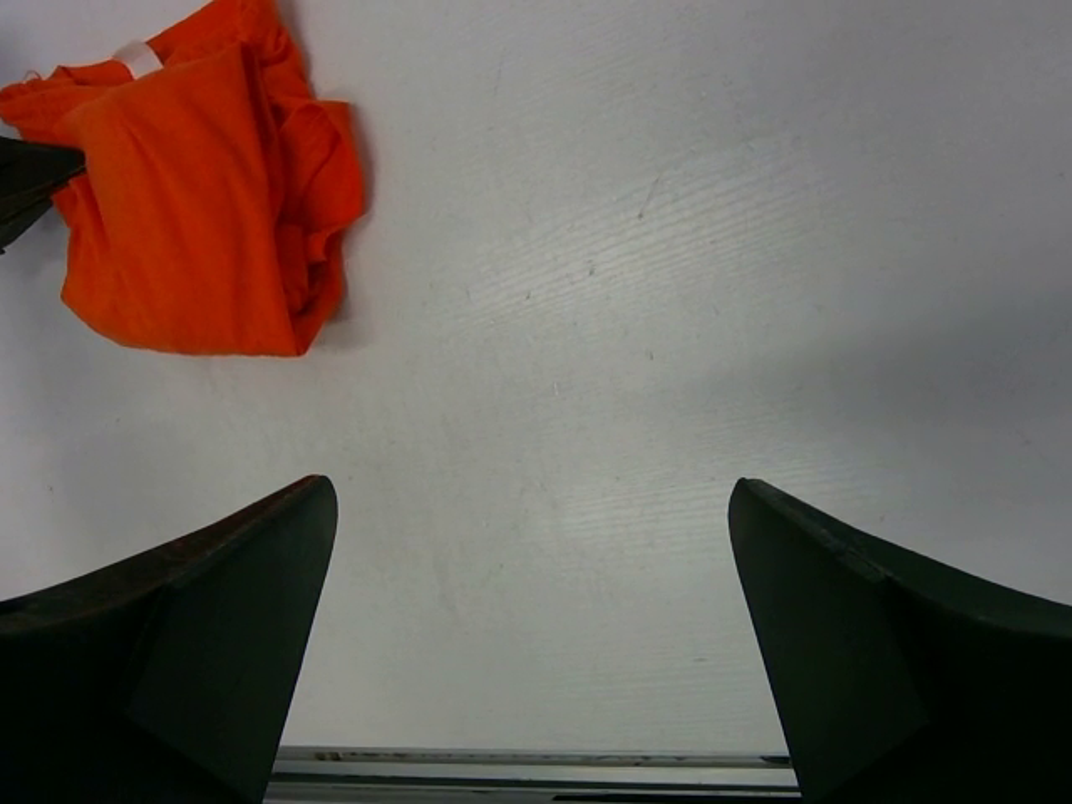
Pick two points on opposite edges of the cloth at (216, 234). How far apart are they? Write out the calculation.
True size ≈ 20.7 cm
Opposite edges: (150, 40), (257, 354)
Size in the image = sqrt((257 - 150)^2 + (354 - 40)^2) = 332 px
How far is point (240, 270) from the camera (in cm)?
37.1
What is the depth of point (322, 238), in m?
0.369
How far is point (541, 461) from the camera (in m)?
0.364
